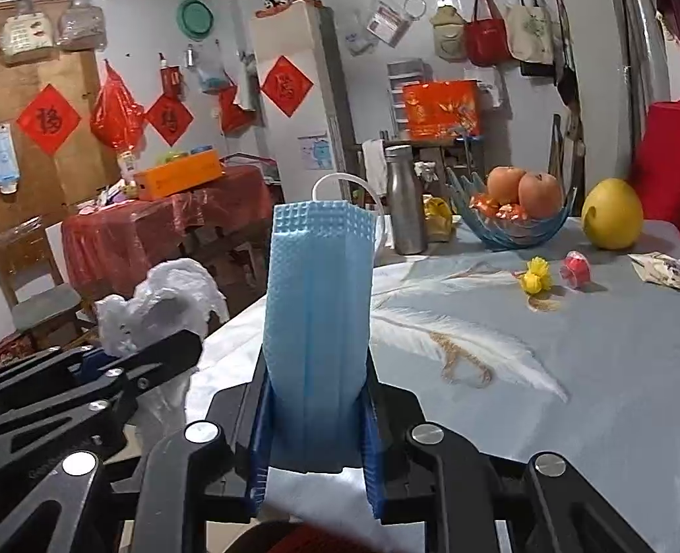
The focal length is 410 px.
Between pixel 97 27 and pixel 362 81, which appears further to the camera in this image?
pixel 362 81

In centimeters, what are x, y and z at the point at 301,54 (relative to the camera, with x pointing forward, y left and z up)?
(242.8, 24.6, 148.6)

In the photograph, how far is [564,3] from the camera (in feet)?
5.533

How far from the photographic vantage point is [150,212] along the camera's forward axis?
158.8cm

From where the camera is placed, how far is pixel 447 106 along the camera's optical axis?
2.132 meters

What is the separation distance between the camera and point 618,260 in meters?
0.593

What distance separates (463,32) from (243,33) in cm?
178.3

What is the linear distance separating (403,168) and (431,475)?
71.3 cm

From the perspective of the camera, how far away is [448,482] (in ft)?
0.217

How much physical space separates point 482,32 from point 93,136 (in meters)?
2.511

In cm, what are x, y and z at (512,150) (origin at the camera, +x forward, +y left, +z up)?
(239.5, -113.4, 80.2)

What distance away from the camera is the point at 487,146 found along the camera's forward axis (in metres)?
2.433

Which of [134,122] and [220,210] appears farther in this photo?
[134,122]

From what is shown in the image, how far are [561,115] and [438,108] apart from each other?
2.728 ft

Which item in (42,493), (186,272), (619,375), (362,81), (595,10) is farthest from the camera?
(362,81)

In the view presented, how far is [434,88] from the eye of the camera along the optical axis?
2.117m

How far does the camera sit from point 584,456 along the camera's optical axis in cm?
28.7

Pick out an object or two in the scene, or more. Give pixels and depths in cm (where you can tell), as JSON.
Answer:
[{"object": "yellow pomelo", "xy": [611, 215], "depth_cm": 59.0}, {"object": "bag", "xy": [163, 307], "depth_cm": 17.9}, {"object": "fruit bowl", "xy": [512, 215], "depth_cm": 67.2}, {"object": "paper wrapper", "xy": [667, 271]}, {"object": "folded blue face mask", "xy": [318, 307], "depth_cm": 10.1}]
